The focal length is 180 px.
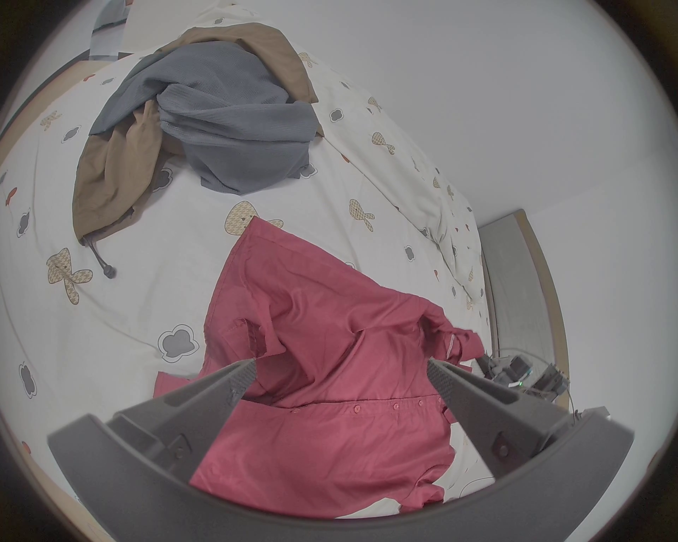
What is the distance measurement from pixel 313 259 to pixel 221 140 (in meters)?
0.186

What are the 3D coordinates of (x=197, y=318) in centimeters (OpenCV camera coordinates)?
(-15.8, 5.2, 17.1)

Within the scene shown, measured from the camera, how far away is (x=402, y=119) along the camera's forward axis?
2.226ft

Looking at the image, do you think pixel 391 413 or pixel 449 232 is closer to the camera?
pixel 391 413

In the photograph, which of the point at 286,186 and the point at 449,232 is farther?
the point at 449,232

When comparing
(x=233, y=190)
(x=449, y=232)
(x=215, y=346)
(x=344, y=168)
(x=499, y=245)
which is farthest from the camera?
(x=499, y=245)

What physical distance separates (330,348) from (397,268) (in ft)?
0.848

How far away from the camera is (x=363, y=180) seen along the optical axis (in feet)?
1.520

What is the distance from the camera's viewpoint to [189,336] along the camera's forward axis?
0.524ft

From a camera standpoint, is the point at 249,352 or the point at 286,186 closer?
the point at 249,352

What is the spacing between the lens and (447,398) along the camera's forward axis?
0.233 ft

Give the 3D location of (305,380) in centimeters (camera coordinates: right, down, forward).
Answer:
(-4.2, 13.8, 21.0)

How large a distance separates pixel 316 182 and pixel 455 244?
0.521m

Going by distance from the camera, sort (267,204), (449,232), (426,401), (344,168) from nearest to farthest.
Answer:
(267,204), (426,401), (344,168), (449,232)

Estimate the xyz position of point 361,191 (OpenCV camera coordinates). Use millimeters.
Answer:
(56, -203, 436)

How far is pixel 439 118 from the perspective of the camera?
626 millimetres

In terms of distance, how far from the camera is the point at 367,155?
45.7 cm

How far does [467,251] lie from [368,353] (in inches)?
25.17

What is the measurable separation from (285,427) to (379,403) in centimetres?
16.1

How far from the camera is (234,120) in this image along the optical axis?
14.4 cm

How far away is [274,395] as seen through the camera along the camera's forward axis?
0.599 ft

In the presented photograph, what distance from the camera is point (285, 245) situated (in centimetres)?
23.5

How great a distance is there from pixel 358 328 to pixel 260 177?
27.4cm
